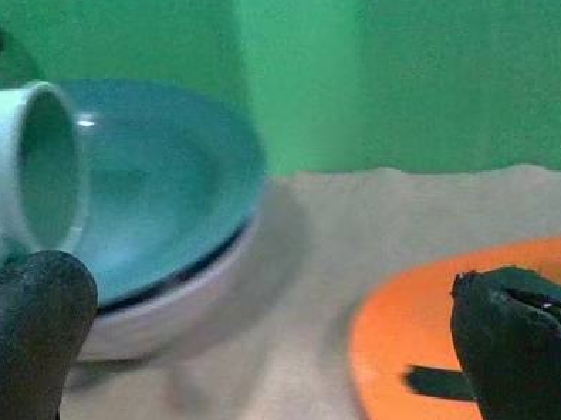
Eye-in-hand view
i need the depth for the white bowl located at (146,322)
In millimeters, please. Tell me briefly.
About 239 mm from the camera.
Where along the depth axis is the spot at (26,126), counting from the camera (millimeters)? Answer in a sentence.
Its depth is about 256 mm.
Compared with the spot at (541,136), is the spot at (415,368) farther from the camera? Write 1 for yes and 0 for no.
0
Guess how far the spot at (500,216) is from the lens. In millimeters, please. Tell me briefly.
Depth: 362 mm.
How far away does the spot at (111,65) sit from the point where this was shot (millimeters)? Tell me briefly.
434 mm or so.
